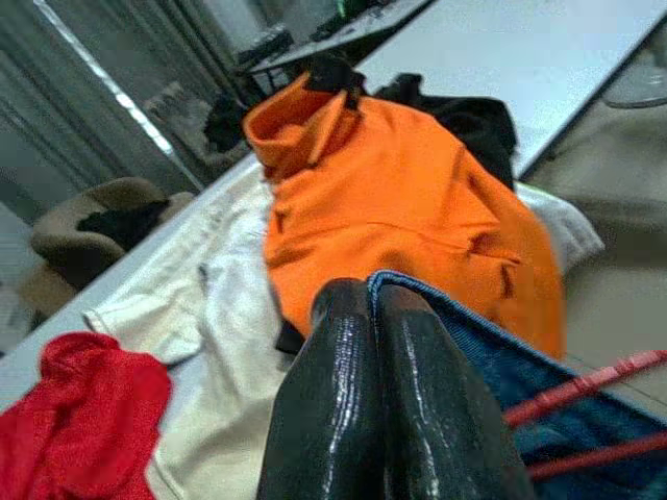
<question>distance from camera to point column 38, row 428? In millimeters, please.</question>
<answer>431 millimeters.</answer>
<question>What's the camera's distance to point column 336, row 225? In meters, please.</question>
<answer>0.35 meters.</answer>
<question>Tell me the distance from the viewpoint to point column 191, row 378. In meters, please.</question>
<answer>0.45 meters.</answer>
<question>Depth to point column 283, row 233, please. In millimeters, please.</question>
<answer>372 millimeters.</answer>
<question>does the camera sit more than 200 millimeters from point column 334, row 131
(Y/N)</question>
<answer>Y.</answer>
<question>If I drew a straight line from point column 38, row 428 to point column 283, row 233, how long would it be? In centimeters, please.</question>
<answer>33 centimeters.</answer>
